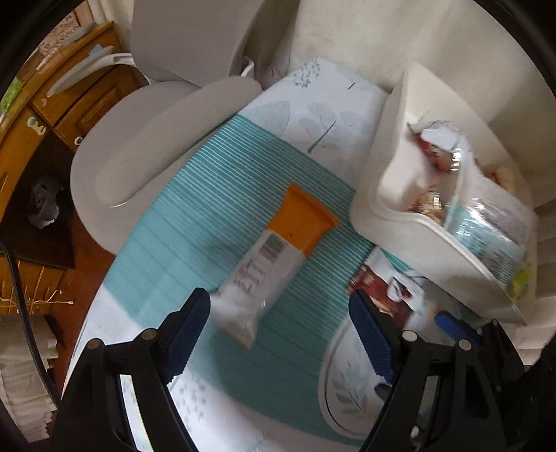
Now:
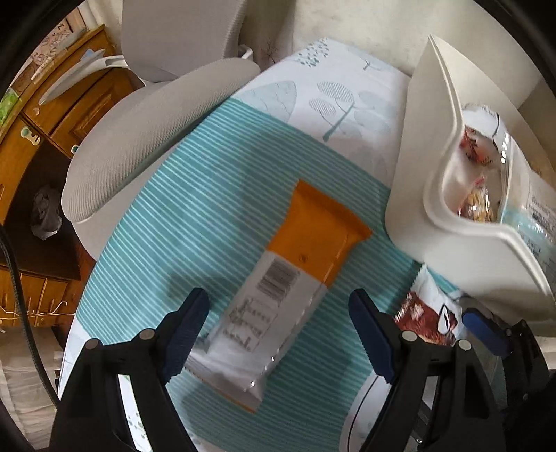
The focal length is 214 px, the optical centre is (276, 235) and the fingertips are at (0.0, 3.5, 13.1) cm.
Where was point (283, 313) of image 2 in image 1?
[275, 269]
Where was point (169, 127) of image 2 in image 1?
[188, 134]
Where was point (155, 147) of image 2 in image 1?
[178, 150]
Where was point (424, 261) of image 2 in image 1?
[379, 244]
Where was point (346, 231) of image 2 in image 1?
[321, 220]
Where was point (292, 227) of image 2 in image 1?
[283, 215]
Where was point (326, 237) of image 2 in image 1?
[307, 223]
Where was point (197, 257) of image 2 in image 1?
[213, 233]
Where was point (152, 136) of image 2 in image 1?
[175, 140]
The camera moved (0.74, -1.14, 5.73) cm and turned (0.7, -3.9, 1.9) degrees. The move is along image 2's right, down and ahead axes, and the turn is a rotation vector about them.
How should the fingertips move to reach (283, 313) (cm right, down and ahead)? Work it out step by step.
Match in image 1: (275, 269)
Lens distortion: too large to triangulate
Depth ≈ 10.5 cm
Right of the camera ≈ 0.3 cm
Down from the camera ≈ 4.0 cm
From the fingertips = (right, down, depth) − fingertips = (0.3, 4.0, 10.5) − (0.0, 3.5, 13.1) = (0.3, 0.5, -2.6) cm
Between the fingers? maybe
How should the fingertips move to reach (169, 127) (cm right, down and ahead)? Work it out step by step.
Match in image 1: (188, 134)
Lens distortion: too large to triangulate
Depth ≈ 14.1 cm
Right of the camera ≈ -8.7 cm
Down from the camera ≈ -8.8 cm
From the fingertips = (right, down, depth) − fingertips = (-8.7, -8.8, 14.1) − (0.0, 3.5, 13.1) = (-8.7, -12.3, 1.0) cm
Between the fingers? no
